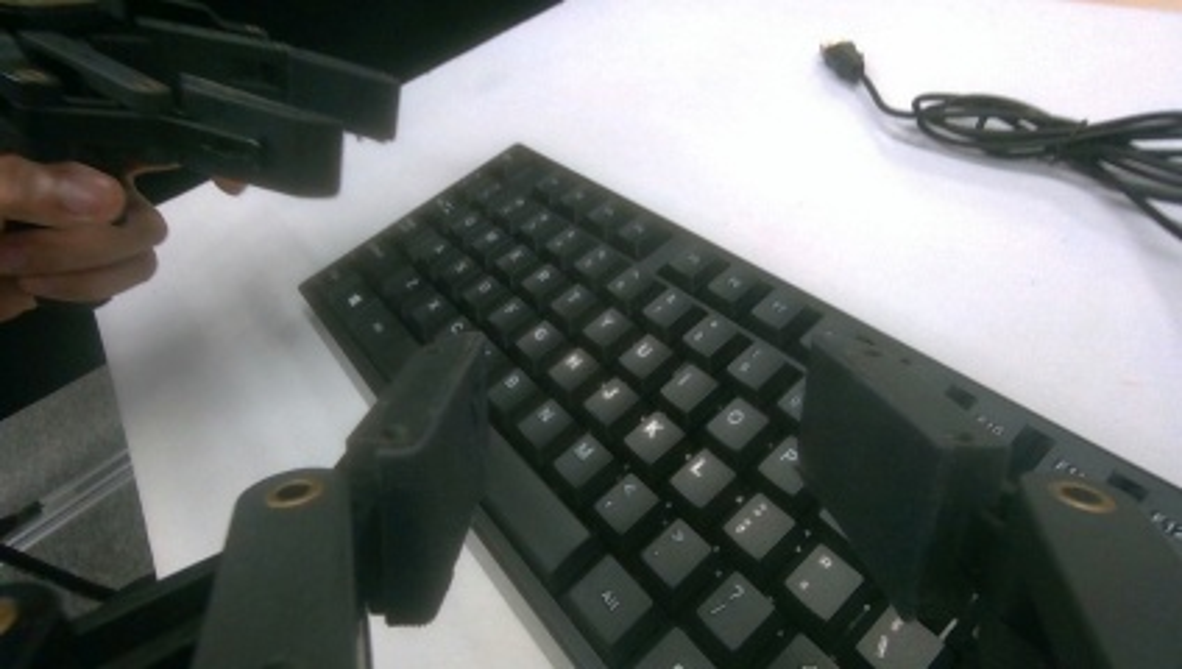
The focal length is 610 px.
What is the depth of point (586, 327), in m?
0.21
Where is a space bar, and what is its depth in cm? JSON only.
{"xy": [547, 533], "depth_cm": 16.2}
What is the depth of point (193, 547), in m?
0.21
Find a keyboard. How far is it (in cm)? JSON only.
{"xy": [662, 536], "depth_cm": 15.3}
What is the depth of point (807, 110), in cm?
30.8
